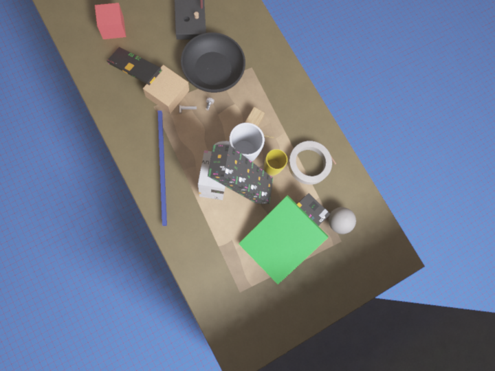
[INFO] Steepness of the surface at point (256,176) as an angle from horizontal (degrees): 59°
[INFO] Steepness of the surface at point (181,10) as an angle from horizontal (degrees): 0°
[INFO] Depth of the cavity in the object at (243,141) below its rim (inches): 4 inches
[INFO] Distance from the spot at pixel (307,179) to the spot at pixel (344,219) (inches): 5 inches
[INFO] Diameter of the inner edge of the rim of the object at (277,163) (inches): 2 inches
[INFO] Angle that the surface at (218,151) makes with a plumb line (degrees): 59°
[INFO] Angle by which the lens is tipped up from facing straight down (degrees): 14°
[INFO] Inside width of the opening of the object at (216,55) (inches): 6 inches
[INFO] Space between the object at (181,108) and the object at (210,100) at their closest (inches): 1 inch
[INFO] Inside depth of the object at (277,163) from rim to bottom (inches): 3 inches
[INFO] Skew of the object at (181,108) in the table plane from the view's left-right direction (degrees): 1°
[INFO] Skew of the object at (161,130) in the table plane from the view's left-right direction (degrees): 85°
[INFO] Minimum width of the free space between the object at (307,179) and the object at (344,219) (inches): 3 inches
